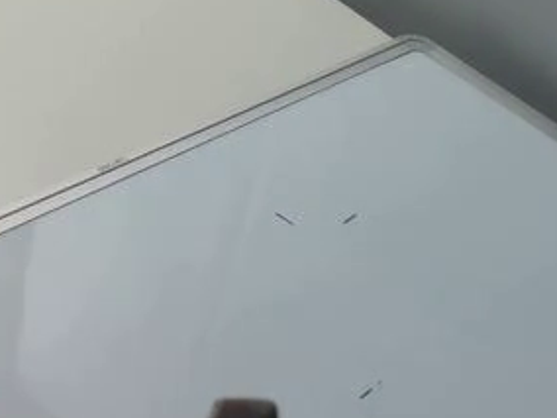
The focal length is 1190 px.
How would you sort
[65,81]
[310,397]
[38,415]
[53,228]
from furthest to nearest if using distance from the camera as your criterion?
[65,81] > [53,228] > [310,397] > [38,415]

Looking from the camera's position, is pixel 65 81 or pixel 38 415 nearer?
pixel 38 415

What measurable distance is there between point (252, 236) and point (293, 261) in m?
0.030

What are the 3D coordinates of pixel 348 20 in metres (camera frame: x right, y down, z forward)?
(0.054, -0.147, 0.924)

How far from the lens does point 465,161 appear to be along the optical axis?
0.799 metres

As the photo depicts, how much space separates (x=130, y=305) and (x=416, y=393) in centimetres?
16.0

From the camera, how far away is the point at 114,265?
0.664 meters

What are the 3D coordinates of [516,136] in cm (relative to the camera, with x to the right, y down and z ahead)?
(16.7, -5.1, 83.4)

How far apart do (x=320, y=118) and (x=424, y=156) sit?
0.075 metres

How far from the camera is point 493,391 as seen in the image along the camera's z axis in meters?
0.647

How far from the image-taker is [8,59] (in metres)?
0.800

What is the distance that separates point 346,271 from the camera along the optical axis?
696 millimetres

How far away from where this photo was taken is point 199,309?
0.651 metres

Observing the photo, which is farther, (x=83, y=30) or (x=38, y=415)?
(x=83, y=30)

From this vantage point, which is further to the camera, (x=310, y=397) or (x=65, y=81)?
(x=65, y=81)

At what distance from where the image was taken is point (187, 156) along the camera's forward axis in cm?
74.9

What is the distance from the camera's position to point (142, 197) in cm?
71.1

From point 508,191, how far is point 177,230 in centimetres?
23.0

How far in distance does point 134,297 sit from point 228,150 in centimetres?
14.9

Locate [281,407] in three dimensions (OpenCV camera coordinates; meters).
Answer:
(0.002, 0.101, 0.611)

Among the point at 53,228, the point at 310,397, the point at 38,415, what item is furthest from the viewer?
the point at 53,228

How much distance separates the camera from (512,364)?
0.665m

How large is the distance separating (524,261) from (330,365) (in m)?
0.164
